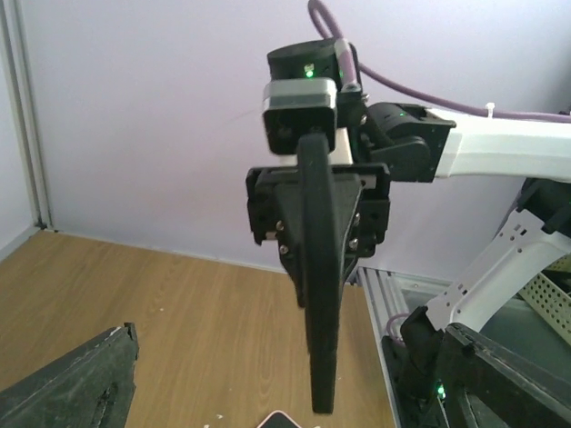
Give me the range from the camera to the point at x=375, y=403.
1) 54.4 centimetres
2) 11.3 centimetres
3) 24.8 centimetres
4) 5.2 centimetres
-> 1
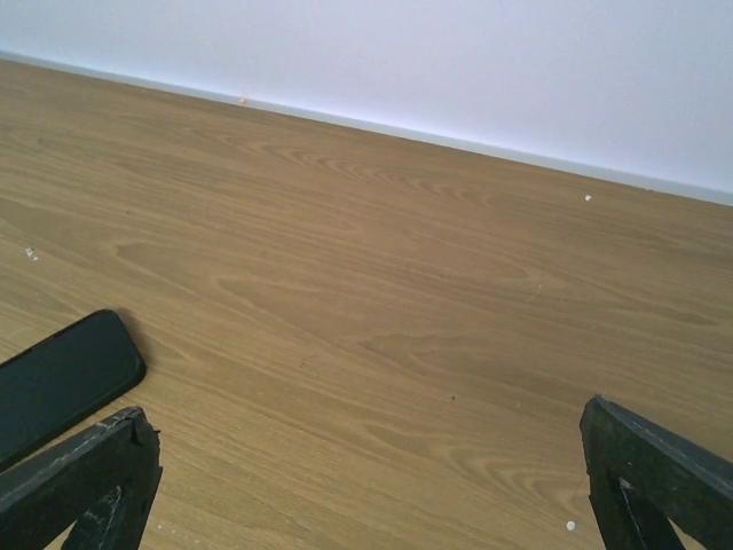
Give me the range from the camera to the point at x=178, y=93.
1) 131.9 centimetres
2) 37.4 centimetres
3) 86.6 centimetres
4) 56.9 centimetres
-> 4
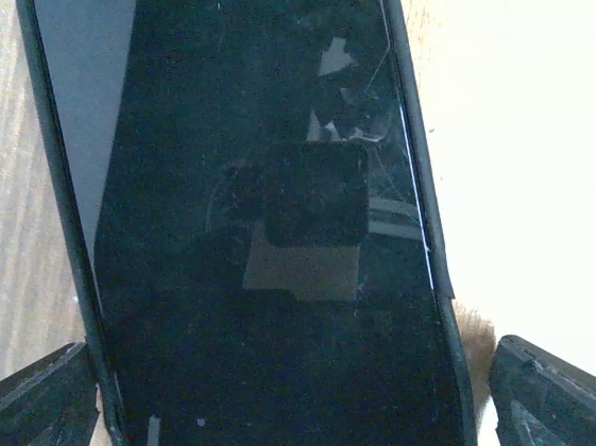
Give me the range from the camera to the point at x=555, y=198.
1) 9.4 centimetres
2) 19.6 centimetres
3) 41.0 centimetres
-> 1
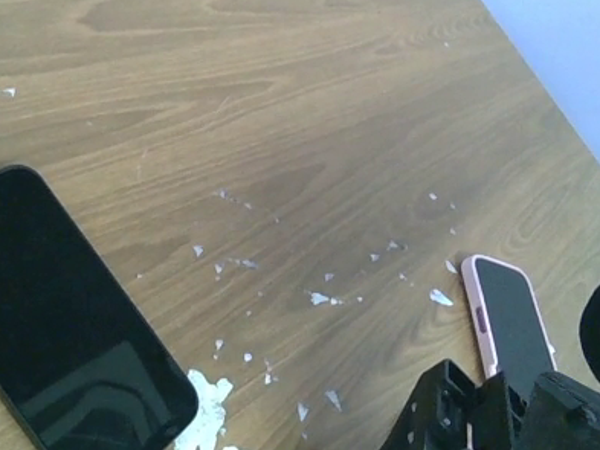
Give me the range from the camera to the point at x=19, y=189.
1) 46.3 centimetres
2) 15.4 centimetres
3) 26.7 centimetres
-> 3
